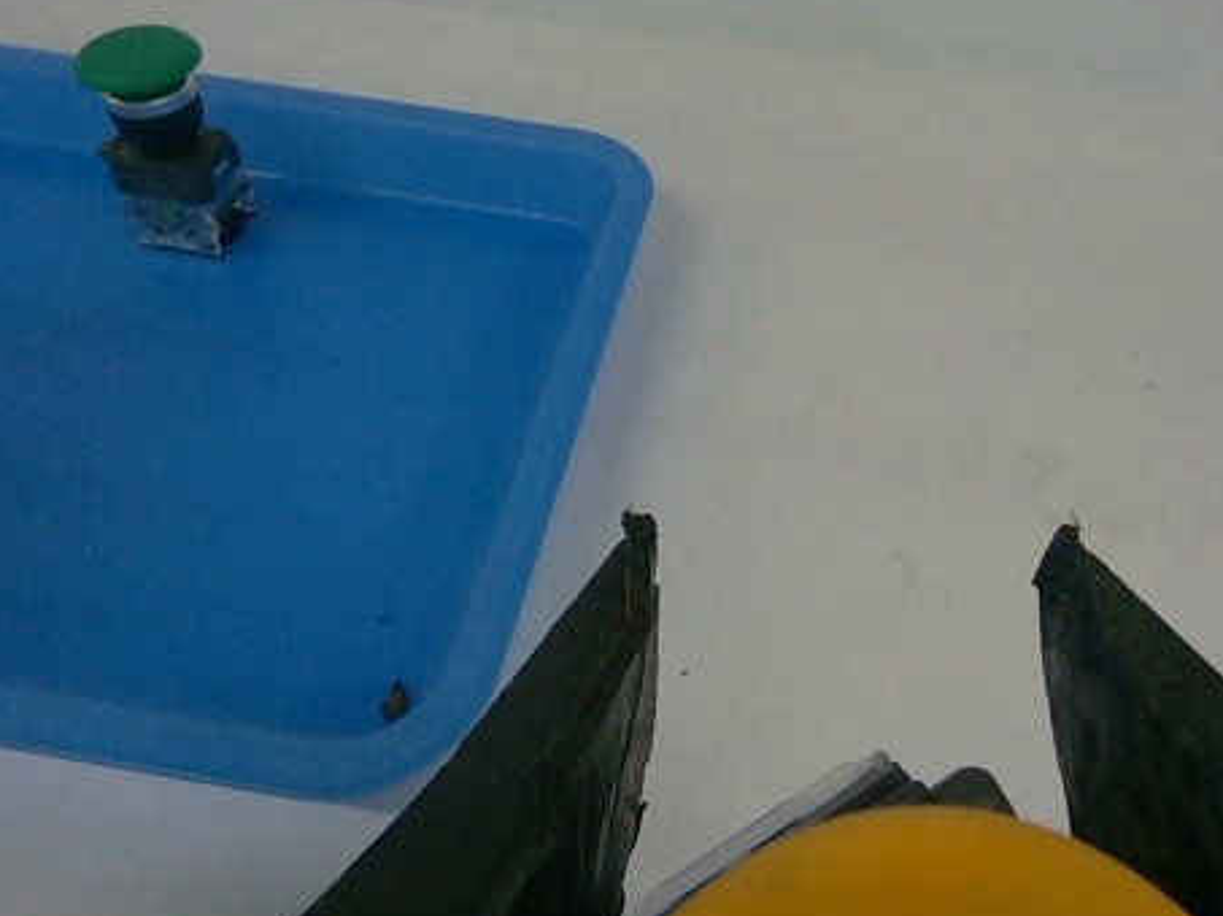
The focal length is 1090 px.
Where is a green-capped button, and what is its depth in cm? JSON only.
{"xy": [139, 63], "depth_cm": 34.9}
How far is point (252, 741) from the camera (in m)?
0.244
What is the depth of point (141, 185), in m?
0.376
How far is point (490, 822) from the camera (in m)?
0.066
